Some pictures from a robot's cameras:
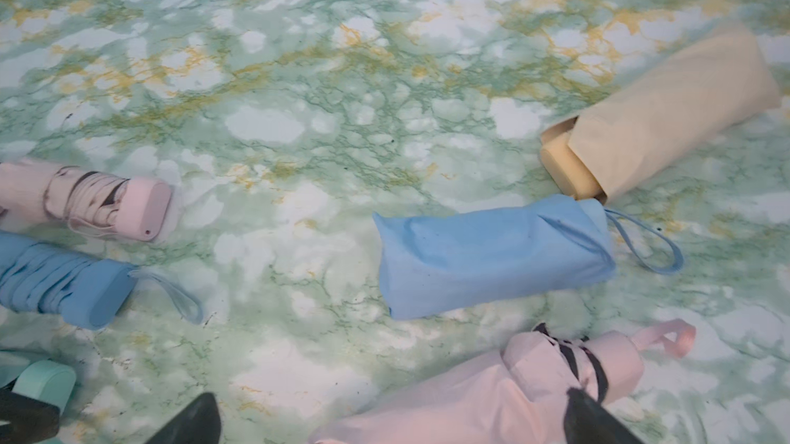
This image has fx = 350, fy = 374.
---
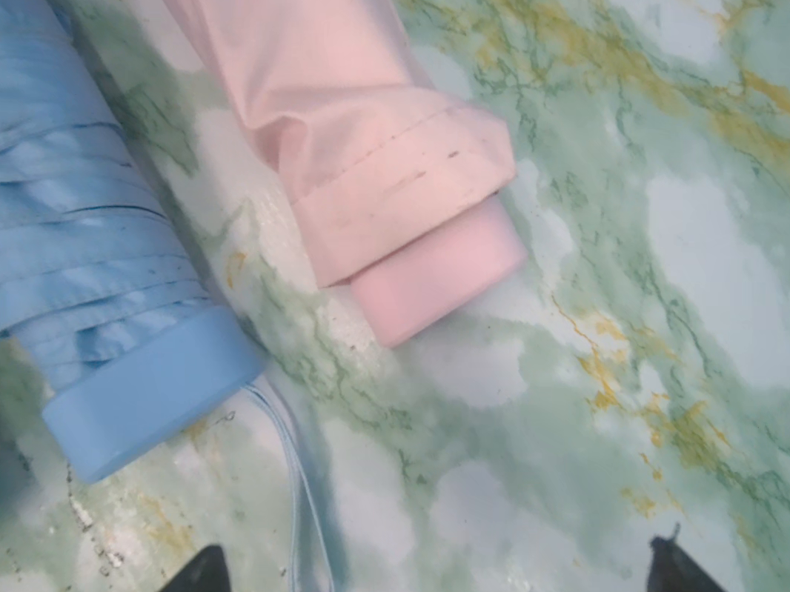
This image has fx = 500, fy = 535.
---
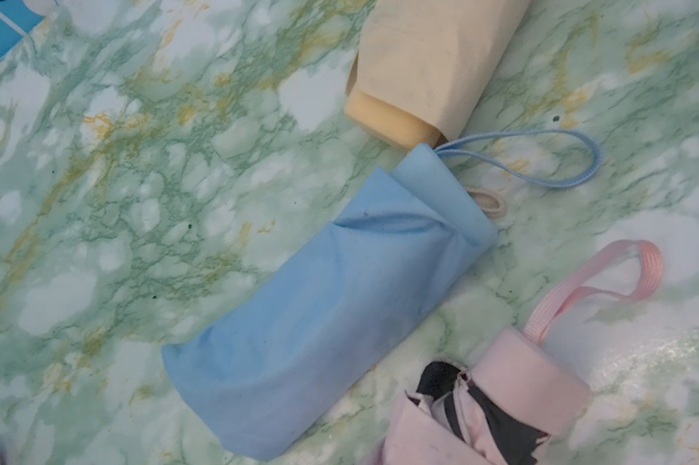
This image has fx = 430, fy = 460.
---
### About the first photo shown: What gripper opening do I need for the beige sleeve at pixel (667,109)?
Approx. 7.0 cm.

